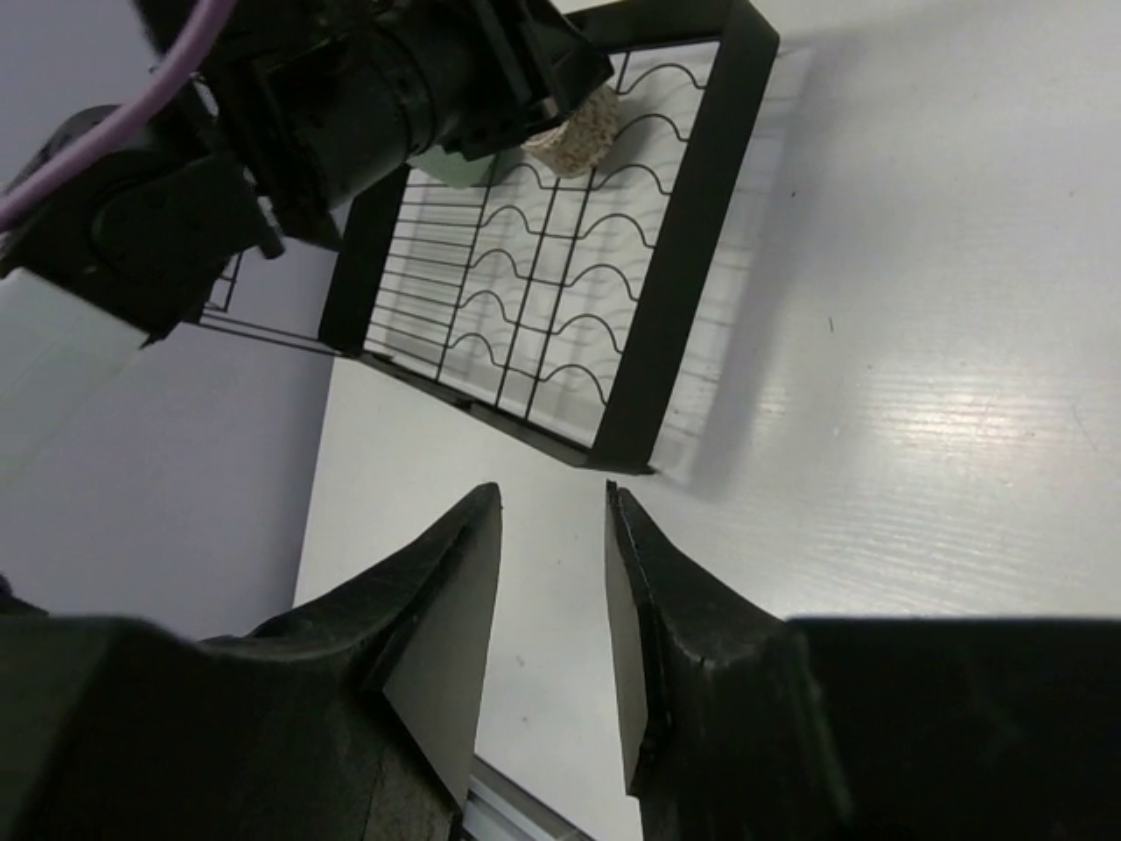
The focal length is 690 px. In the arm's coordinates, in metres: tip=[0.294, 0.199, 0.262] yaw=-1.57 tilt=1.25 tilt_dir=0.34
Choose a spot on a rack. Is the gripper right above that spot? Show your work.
Rack: at (692, 246)
Going straight down, the gripper lands at: (951, 543)
Error right in the picture ≈ -0.105 m
Error up in the picture ≈ 0.172 m
Picture right, in the arm's axes = (cos(yaw), sin(yaw)) = (cos(-1.57), sin(-1.57)) = (0.001, -1.000)
Picture up, in the arm's axes = (-sin(yaw), cos(yaw)) = (1.000, 0.001)
Move = error right · picture right + error up · picture up = -0.105 · (0.001, -1.000) + 0.172 · (1.000, 0.001) = (0.172, 0.105) m
Goal = tip + move = (0.294, 0.199) + (0.172, 0.105) = (0.466, 0.304) m
Length of the move = √(0.172² + 0.105²) = 0.202 m
Lined up (within 0.02 m)? 0.202 ≥ 0.02, so no
